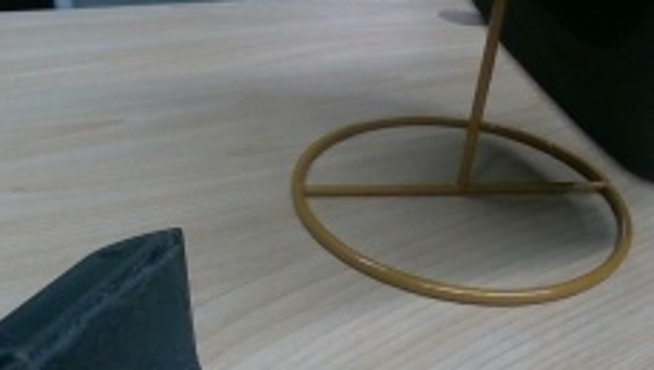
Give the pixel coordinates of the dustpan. Not found
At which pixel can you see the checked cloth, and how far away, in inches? No checked cloth in this image
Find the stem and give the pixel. 487,55
